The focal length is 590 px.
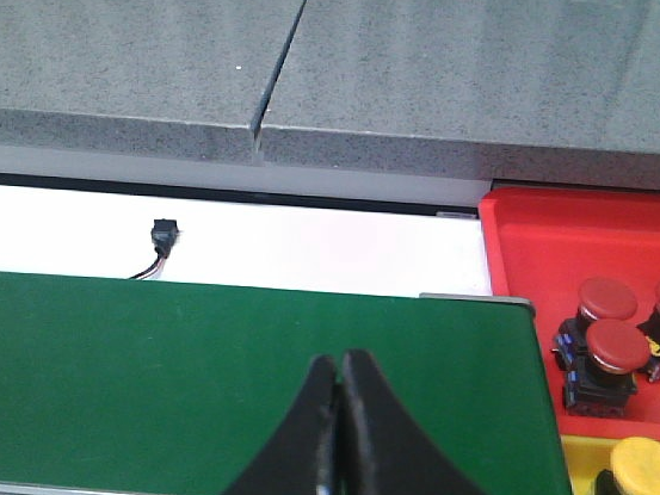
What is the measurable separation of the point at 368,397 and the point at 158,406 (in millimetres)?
282

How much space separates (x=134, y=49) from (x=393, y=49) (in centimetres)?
27.6

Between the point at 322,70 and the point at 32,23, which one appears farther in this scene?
the point at 32,23

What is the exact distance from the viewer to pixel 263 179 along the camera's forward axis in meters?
0.578

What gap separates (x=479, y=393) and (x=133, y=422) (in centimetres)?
20.1

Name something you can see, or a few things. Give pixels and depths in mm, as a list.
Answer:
- yellow tray (577, 461): 378 mm
- yellow button (646, 469): 310 mm
- red tray (554, 230): 556 mm
- small black connector (162, 233): 536 mm

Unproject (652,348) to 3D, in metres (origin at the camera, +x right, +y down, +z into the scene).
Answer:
(0.226, 0.071, 0.415)

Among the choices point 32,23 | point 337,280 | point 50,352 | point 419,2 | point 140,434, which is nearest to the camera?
point 140,434

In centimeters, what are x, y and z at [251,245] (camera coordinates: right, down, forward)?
(-7.3, -0.2, 54.4)

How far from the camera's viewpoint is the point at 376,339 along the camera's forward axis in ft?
1.246

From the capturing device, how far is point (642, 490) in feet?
0.992

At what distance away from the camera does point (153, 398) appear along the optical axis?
348 mm

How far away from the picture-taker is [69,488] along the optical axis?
12.23 inches

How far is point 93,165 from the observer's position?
58.5 centimetres

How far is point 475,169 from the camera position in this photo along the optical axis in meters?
0.527

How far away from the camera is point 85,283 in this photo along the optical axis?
413mm

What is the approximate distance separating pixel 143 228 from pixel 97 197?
0.073 meters

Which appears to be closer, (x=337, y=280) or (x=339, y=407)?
(x=339, y=407)
